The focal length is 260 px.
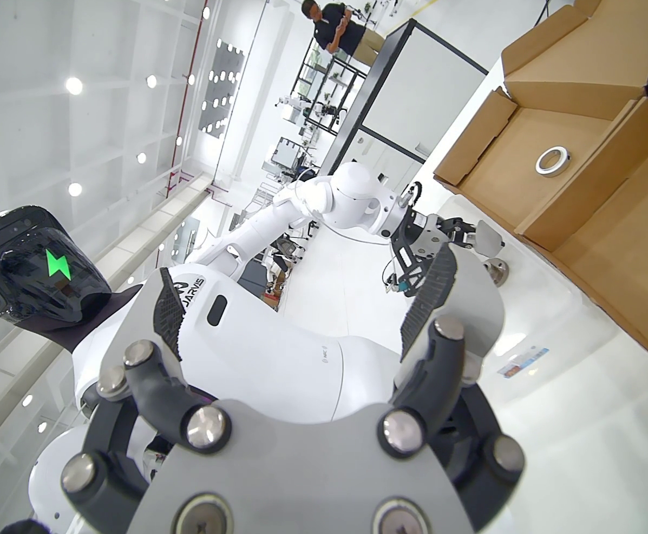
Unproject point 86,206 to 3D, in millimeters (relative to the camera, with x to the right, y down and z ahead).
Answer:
(-4551, -1135, 4506)

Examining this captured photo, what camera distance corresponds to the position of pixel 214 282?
1.584 ft

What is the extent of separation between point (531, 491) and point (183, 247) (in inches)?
284.71

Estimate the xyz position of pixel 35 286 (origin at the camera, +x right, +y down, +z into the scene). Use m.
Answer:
(-0.470, 0.033, 0.376)

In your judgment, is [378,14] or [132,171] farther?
[132,171]

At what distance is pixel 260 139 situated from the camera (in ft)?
20.346

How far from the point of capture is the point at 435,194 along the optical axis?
0.714 m

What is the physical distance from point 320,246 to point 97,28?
4947mm

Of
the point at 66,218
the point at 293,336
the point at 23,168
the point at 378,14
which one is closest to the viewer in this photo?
the point at 293,336

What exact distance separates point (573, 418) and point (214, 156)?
24.649ft

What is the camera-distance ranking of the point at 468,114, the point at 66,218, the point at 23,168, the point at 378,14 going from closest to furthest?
the point at 468,114 → the point at 23,168 → the point at 66,218 → the point at 378,14

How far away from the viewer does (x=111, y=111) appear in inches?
164.33

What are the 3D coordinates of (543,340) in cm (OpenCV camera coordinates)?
(29.1, 9.9, 35.1)

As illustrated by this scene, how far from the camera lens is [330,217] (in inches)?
17.51

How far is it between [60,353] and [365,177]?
238.02 inches

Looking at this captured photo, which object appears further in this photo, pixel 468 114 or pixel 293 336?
pixel 468 114

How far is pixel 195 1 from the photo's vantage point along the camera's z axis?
4870 millimetres

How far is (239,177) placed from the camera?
654.3 centimetres

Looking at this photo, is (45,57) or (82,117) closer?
(45,57)

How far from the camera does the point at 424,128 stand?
98.1 cm

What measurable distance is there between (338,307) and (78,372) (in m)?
2.797

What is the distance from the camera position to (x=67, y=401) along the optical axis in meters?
4.435

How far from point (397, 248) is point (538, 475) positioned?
32.6cm
